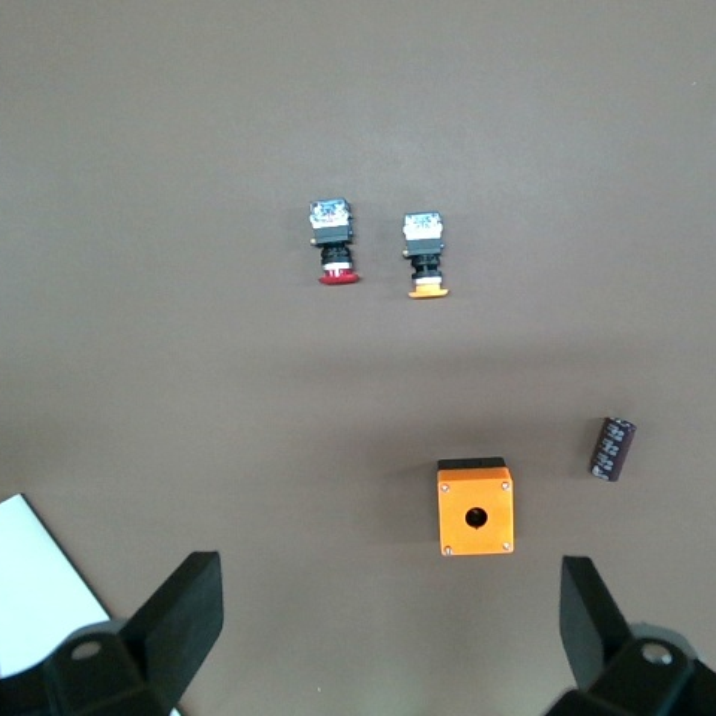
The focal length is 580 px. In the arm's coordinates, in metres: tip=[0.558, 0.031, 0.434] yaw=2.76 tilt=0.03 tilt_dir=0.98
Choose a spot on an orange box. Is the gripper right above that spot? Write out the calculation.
Orange box: pixel (476, 488)
Going straight down, the gripper lands at: (423, 355)
Offset right in the image: about 0.050 m
Offset up in the image: about -0.123 m
Image right, in the arm's axes = (cos(yaw), sin(yaw)) = (cos(2.76), sin(2.76)) = (-0.928, 0.372)
Image up, in the arm's axes = (-sin(yaw), cos(yaw)) = (-0.372, -0.928)
Move = offset right * image right + offset up * image up = 0.050 * (-0.928, 0.372) + (-0.123) * (-0.372, -0.928) = (-0.001, 0.133) m
Target = tip + move = (0.558, 0.031) + (-0.001, 0.133) = (0.557, 0.164) m
Distance to move = sqrt((-0.001)^2 + 0.133^2) = 0.133 m
Lined up (within 0.02 m)? 0.133 >= 0.02, so no
